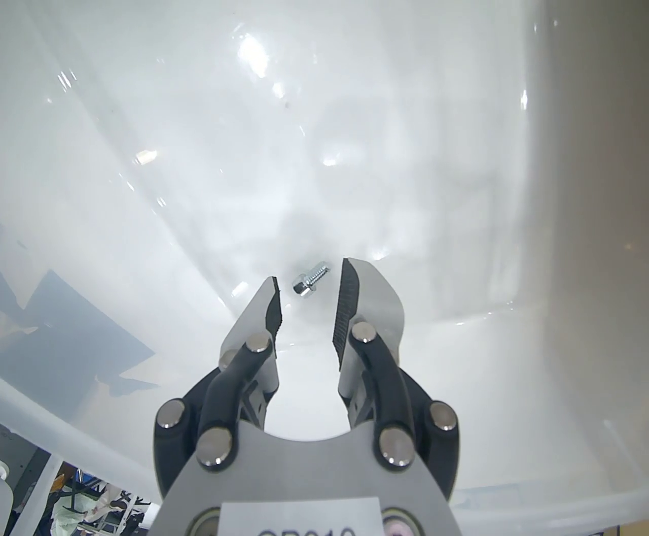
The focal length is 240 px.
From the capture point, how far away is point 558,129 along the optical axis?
0.293ft

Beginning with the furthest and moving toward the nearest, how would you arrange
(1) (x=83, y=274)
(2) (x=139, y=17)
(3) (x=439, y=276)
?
(1) (x=83, y=274), (3) (x=439, y=276), (2) (x=139, y=17)

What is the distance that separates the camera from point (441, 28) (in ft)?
0.257

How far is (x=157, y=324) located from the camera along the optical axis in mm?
185

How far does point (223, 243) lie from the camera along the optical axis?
0.455 feet

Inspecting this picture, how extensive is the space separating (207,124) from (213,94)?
12mm

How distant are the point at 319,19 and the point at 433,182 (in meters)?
0.078

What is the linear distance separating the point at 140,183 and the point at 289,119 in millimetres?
86

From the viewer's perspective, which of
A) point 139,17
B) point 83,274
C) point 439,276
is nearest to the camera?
point 139,17

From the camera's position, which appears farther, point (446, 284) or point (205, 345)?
point (205, 345)

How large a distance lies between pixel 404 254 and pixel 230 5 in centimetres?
12.9

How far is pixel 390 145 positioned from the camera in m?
0.103

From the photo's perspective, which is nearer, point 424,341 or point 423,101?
point 423,101

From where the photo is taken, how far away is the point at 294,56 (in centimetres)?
8.8

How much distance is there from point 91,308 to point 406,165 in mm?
243

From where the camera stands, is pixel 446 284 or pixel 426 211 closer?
pixel 426 211

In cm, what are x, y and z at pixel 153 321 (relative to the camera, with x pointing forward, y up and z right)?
(18.3, -4.4, -12.6)

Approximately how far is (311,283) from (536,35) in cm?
14.4

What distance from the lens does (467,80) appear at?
86 millimetres

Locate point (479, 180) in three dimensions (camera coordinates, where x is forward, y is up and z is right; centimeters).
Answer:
(10.6, 3.8, 7.3)

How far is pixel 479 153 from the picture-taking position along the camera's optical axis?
100mm

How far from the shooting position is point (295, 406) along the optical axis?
23.0cm

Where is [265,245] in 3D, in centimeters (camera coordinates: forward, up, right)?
(13.7, 1.0, -3.0)
